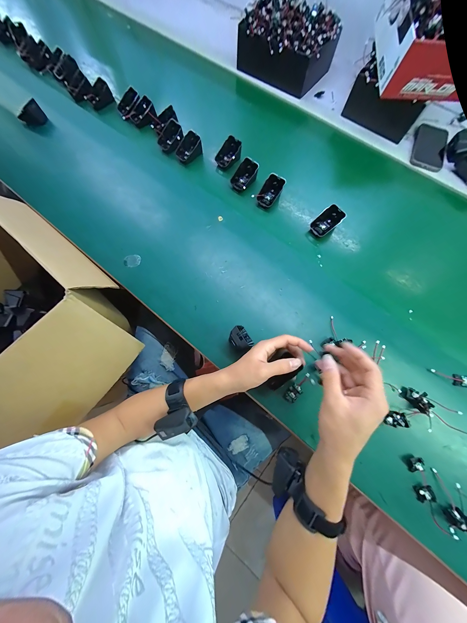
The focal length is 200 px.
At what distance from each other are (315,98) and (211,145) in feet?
1.21

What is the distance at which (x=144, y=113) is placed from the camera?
0.53m

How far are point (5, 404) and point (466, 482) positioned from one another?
2.616 feet

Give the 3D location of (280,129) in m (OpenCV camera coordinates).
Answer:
(0.155, -0.602, 0.665)

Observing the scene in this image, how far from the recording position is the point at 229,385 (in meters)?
0.32

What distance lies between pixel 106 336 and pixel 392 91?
0.81 metres

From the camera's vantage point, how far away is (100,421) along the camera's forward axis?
336mm

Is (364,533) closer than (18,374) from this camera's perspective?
No

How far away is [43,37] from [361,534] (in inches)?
83.68

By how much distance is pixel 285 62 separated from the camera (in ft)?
1.73

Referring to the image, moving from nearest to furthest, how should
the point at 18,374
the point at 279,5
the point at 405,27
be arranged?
the point at 18,374 < the point at 405,27 < the point at 279,5

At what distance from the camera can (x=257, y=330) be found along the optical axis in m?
0.41

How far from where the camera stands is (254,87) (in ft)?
1.96

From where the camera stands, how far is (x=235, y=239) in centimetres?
45.9

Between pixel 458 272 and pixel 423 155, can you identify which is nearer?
pixel 423 155

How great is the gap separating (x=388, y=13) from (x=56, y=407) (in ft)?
3.46

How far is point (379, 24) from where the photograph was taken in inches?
18.31

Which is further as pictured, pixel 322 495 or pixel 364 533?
pixel 364 533

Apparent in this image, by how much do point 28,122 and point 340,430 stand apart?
1.06m

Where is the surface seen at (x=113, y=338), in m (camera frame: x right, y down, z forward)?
(-0.249, 0.057, 0.419)

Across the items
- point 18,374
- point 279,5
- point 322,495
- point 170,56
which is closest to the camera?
point 322,495

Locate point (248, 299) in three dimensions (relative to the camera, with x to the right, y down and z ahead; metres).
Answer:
(0.032, -0.025, 0.421)

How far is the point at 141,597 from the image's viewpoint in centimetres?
18.7
